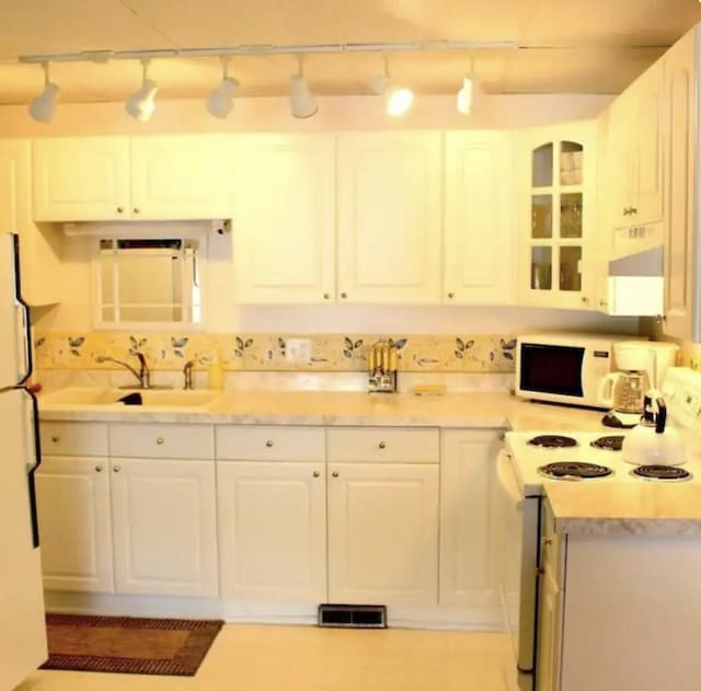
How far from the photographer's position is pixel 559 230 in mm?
3160

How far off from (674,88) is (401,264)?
1.47 meters

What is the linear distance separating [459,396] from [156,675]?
5.57ft

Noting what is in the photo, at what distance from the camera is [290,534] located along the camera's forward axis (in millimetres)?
3189

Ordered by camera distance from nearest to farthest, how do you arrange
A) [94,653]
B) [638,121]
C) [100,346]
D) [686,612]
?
1. [686,612]
2. [638,121]
3. [94,653]
4. [100,346]

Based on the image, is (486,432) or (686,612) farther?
(486,432)

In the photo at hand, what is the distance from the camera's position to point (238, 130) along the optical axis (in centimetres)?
364

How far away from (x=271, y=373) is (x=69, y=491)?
1.04m

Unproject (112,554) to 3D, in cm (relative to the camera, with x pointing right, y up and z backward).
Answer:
(-101, -88, -326)

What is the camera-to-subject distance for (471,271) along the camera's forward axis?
3.33 metres

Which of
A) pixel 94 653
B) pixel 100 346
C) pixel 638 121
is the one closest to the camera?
pixel 638 121

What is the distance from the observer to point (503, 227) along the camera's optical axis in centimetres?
330

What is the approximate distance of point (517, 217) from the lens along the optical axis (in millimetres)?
3287

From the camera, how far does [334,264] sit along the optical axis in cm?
336

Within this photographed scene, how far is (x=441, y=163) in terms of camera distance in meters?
3.29

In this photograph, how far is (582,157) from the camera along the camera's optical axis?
10.1 ft

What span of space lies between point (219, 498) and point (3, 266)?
1265 mm

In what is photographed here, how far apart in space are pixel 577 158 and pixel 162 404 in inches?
84.2

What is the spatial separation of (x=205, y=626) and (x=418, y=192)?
80.5 inches

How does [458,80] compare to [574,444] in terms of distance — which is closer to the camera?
[574,444]

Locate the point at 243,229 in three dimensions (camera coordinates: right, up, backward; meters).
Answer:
(-0.47, 0.51, -3.38)

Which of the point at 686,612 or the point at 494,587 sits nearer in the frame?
the point at 686,612

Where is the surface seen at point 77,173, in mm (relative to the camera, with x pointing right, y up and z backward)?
(-1219, 767, -3445)
